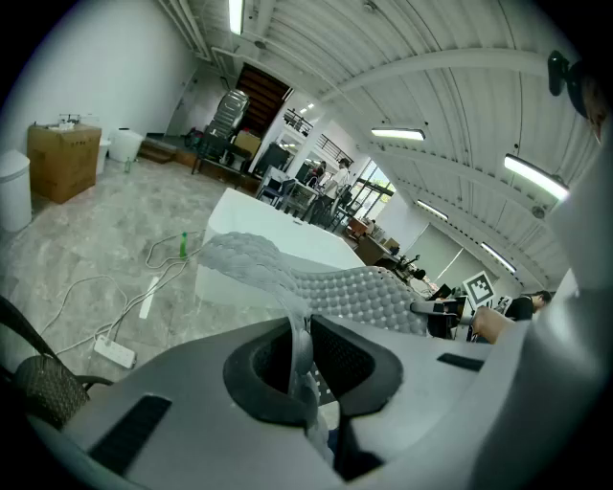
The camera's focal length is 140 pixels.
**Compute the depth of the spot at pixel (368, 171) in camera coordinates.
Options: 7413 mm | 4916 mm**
4916 mm

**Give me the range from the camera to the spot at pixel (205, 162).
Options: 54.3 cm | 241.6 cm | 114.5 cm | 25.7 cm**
241.6 cm

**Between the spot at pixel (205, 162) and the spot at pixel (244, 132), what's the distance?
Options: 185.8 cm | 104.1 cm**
104.1 cm

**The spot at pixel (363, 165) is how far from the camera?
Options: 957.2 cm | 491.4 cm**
491.4 cm

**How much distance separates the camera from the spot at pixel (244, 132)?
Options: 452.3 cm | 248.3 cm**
248.3 cm

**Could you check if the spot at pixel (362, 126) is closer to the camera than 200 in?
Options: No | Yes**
Yes

